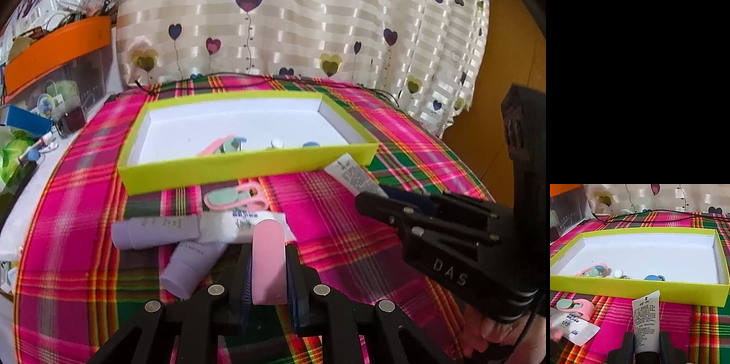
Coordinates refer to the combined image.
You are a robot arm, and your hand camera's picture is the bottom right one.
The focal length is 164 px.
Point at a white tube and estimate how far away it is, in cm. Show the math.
Pixel: (647, 319)
Opposite edges: (633, 331), (659, 331)
Span in the image = 659 − 633 = 26 px
Actual span ≈ 2.0 cm
Distance = focal length × actual span ÷ span in the image = 164 × 2.0 ÷ 26 = 12.6 cm
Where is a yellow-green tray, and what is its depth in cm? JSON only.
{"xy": [632, 290], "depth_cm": 19.2}
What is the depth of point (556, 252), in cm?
36.5
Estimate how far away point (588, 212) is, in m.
0.59
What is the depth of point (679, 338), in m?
0.16
